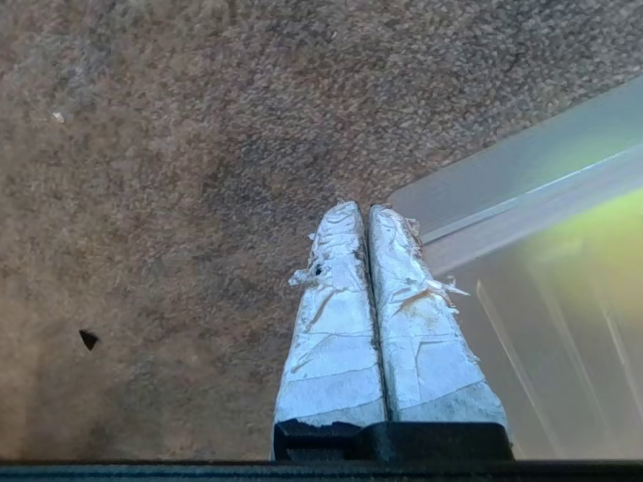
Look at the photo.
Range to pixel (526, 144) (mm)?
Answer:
Around 198 mm.
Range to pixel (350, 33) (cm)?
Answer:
The camera is 17.9 cm from pixel (350, 33).
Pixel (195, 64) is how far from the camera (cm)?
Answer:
Pixel (195, 64) sits about 19.2 cm away.
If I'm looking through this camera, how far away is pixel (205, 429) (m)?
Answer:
Roughly 0.293 m from the viewpoint.
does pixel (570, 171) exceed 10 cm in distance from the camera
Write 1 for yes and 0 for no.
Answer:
1
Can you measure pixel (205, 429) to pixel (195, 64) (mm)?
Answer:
Roughly 231 mm.
